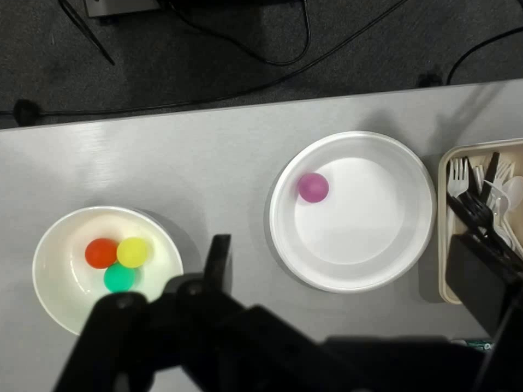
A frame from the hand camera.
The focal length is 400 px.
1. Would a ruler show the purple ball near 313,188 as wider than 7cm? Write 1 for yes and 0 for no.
0
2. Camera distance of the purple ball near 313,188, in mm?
I'd estimate 514mm.
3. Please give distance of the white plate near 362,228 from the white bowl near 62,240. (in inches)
Estimated: 15.6in.
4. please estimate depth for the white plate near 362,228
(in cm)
56.6cm, roughly.
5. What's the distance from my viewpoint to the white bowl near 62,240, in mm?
It's roughly 501mm from the lens.
